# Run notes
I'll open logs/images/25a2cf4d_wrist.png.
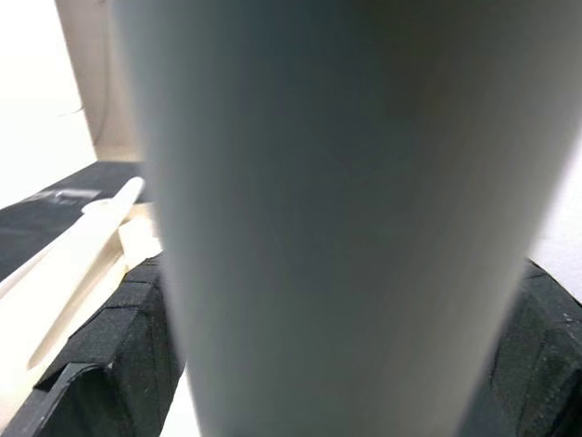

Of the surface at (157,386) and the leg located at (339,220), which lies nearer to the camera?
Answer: The leg located at (339,220).
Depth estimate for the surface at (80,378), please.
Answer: About 5.6 centimeters.
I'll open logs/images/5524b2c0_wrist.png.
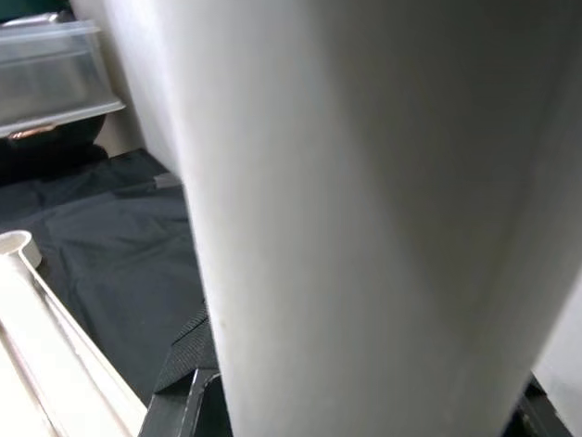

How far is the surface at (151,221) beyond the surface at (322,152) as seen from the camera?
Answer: About 47.1 centimeters.
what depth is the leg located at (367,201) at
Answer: About 4.3 centimeters.
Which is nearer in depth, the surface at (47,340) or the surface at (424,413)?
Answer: The surface at (424,413).
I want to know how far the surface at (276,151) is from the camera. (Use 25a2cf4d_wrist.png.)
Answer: About 4.1 centimeters.
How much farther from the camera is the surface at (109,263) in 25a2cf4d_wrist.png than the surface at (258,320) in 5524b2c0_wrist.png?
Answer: 41.4 centimeters.
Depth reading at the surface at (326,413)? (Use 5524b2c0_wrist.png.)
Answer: About 6.1 centimeters.
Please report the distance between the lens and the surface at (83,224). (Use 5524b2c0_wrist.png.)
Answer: About 51.7 centimeters.
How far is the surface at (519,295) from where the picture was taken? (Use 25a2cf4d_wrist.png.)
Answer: About 7.0 centimeters.
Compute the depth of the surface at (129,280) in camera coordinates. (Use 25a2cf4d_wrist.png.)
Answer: About 7.4 centimeters.
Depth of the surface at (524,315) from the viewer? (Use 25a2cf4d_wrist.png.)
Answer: About 7.0 centimeters.
